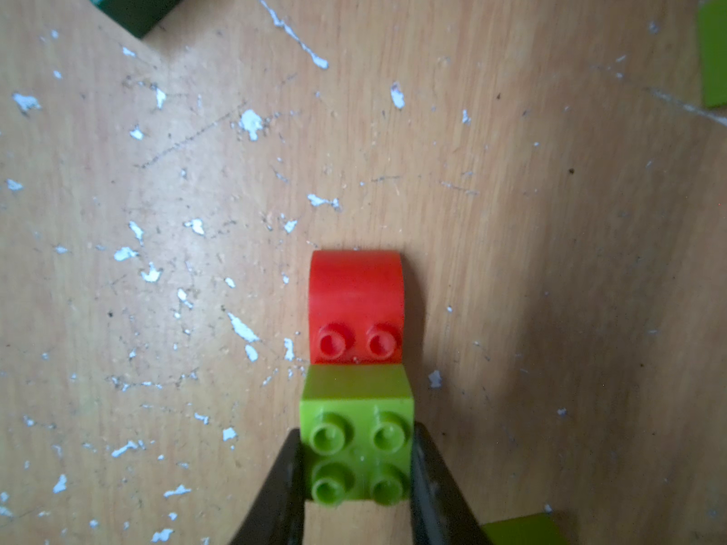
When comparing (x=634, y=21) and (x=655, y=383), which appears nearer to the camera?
(x=634, y=21)

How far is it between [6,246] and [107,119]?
6.2cm

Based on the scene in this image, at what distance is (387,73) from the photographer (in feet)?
0.35

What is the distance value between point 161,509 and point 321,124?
0.17 m

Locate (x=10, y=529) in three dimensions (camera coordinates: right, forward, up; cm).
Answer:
(-16.2, 13.2, -11.0)

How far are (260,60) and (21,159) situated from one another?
0.09 m

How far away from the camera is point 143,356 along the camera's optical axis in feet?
0.40

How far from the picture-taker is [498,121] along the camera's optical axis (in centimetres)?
11.2

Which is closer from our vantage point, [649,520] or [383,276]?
[383,276]

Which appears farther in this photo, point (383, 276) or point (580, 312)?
point (580, 312)

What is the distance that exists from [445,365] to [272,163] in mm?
101

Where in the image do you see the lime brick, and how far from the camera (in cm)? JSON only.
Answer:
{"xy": [356, 425], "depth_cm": 8.3}

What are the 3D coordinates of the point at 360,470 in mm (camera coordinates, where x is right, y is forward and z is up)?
(-1, 86, -51)

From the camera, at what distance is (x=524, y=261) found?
0.12 m

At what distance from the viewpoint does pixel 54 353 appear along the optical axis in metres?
0.12

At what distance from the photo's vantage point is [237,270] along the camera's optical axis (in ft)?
0.38

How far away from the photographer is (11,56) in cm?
9.7

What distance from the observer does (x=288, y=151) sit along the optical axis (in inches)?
4.28
